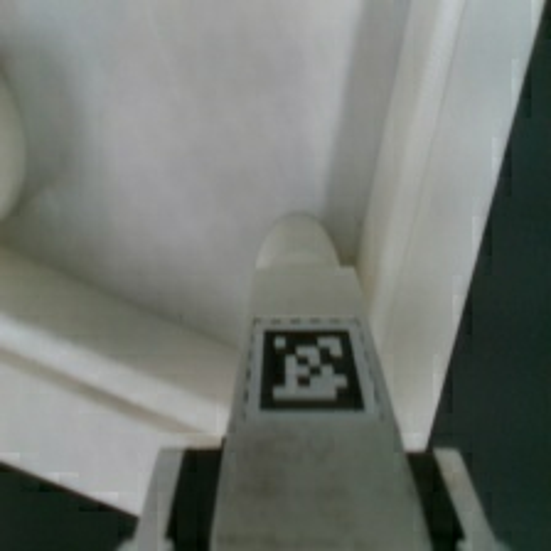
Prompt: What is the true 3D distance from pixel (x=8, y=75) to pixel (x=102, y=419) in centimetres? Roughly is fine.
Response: 7

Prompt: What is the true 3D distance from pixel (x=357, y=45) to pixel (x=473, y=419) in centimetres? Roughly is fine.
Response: 10

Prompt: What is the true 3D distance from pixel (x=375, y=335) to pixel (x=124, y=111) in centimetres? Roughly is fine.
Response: 9

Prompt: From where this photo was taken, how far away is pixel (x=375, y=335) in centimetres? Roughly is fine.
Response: 12

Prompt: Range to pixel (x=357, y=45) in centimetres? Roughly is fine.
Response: 13

